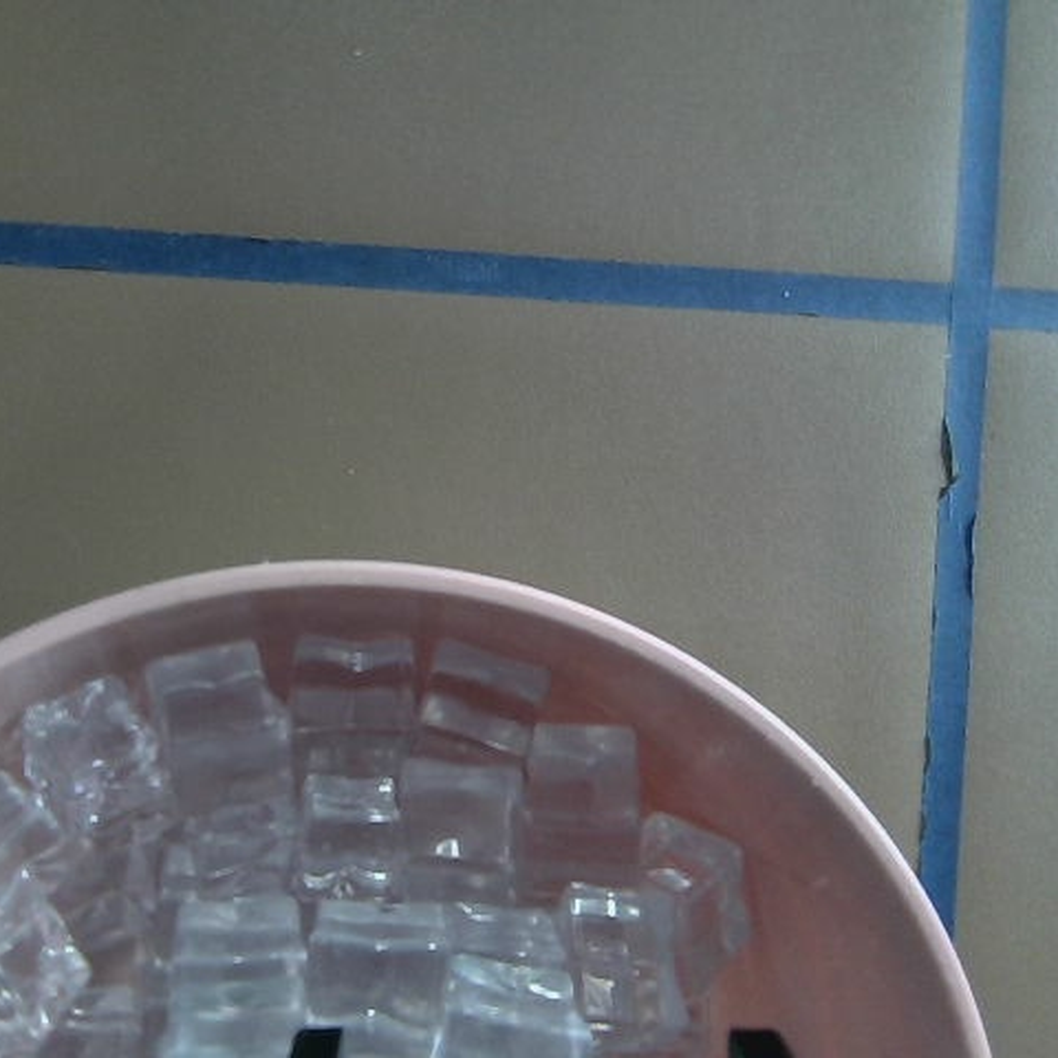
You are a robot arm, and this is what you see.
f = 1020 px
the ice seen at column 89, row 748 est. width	0.02 m
